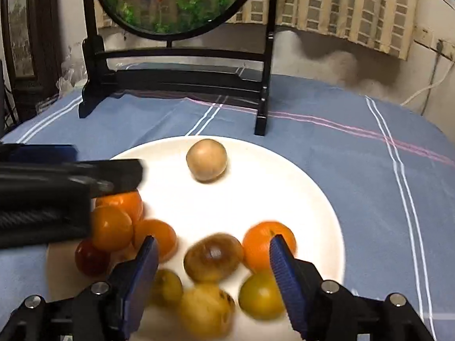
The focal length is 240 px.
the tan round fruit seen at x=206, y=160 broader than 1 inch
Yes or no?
Yes

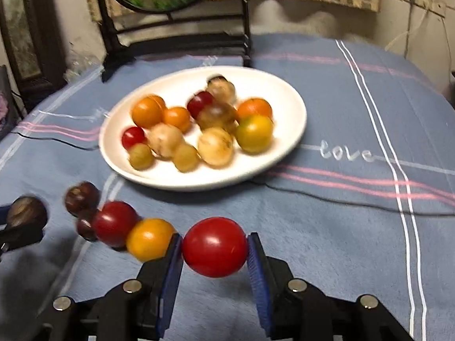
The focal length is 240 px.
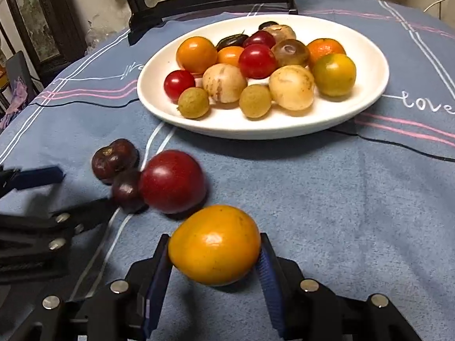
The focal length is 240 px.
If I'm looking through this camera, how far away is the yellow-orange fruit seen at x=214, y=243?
About 3.7 inches

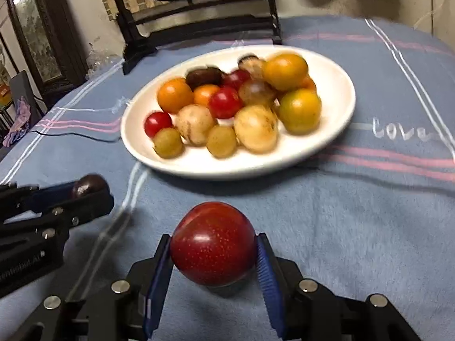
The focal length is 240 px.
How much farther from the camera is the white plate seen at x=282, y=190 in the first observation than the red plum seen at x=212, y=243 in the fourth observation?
5.5 inches

